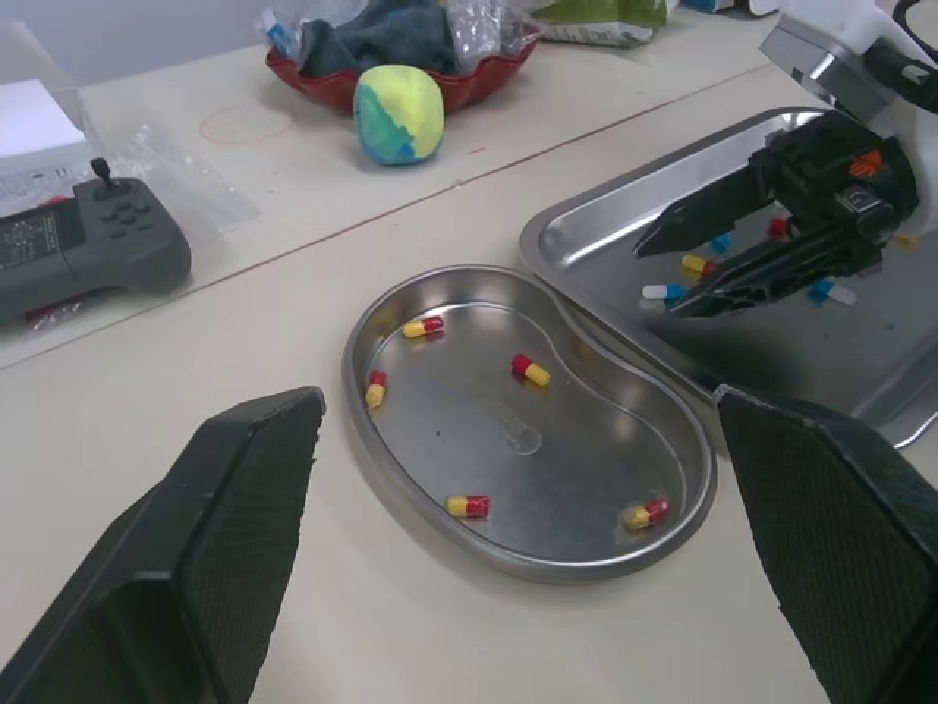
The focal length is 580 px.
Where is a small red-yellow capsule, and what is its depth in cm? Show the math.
Position in the image: (522, 365)
Edges: (512, 359), (548, 380)
Apparent size = √((548 − 512)² + (380 − 359)²) = 42 px
True size ≈ 2.0 cm
Distance from the camera = focal length × true size / apparent size = 580 × 2.0 / 42 = 27.6 cm
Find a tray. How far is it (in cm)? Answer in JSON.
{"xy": [604, 440], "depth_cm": 24.6}
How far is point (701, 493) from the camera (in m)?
0.204
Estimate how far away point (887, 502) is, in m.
0.062
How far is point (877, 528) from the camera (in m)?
0.063
